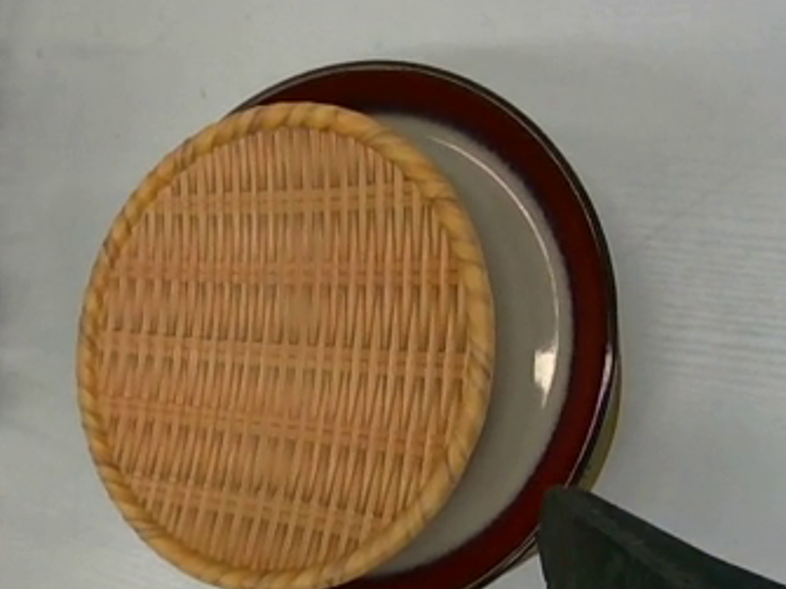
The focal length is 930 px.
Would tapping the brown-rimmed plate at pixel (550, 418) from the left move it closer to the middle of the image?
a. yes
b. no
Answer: b. no
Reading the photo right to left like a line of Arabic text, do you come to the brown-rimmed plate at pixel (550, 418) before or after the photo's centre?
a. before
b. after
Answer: a. before
